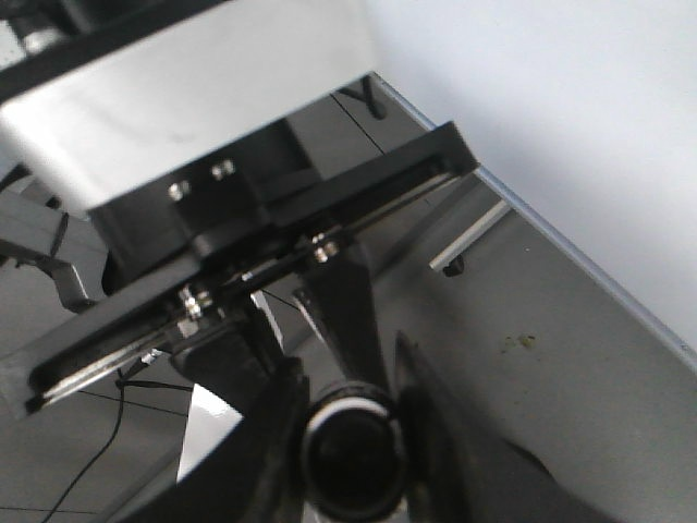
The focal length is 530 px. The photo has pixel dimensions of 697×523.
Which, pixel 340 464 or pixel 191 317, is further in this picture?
pixel 191 317

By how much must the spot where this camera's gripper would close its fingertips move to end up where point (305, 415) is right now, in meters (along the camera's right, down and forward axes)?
(-0.010, -0.004, -0.026)

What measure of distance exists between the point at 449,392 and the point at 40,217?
41.9 centimetres

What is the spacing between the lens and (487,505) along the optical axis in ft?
0.20

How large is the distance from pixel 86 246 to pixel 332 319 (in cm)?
34.3

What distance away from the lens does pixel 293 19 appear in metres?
0.10

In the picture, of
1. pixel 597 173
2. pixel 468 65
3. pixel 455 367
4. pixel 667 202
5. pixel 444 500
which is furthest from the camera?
pixel 455 367

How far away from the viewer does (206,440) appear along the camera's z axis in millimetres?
598

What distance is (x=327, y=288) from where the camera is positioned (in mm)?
157

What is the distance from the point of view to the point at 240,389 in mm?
158

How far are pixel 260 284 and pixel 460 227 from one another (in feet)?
4.08

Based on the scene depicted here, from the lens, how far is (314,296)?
156mm

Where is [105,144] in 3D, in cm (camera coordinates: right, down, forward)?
(-4.2, -1.8, 9.5)

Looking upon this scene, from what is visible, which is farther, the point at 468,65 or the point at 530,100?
the point at 468,65

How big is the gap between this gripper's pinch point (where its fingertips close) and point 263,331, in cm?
5.6

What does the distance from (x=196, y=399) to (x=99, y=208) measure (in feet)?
1.68

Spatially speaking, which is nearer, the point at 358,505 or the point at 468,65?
the point at 358,505

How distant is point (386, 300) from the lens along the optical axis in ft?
4.54

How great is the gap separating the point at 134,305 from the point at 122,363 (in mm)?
28

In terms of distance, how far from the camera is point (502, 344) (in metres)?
1.19

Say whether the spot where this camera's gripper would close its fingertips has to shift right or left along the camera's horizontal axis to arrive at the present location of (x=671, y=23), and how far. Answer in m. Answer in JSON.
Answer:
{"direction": "right", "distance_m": 0.194}

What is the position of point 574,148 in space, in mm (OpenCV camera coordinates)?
(189, -82, 444)

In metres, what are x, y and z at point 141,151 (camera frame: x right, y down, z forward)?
(-0.037, -0.017, 0.097)

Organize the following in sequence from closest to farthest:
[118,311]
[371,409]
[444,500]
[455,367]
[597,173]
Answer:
[444,500], [371,409], [118,311], [597,173], [455,367]

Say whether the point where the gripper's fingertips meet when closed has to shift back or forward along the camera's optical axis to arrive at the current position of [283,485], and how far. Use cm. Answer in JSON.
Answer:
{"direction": "back", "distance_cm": 4.8}

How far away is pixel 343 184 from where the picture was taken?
0.528 ft
